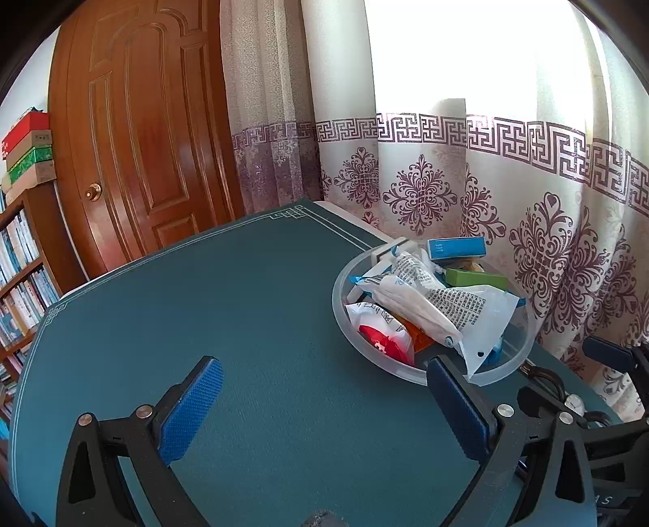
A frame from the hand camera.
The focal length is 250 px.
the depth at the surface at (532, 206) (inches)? Around 7.5 inches
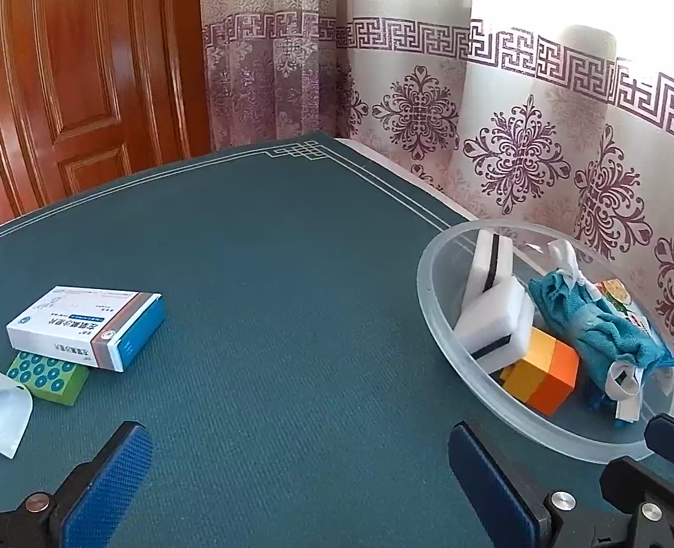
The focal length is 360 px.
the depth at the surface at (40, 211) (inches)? Around 14.2 inches
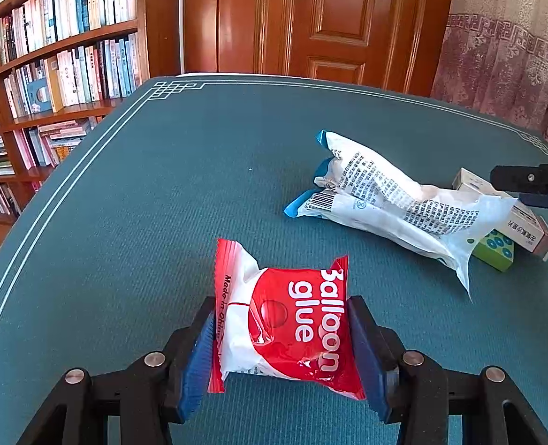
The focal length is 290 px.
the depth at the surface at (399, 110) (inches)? Around 13.8 inches
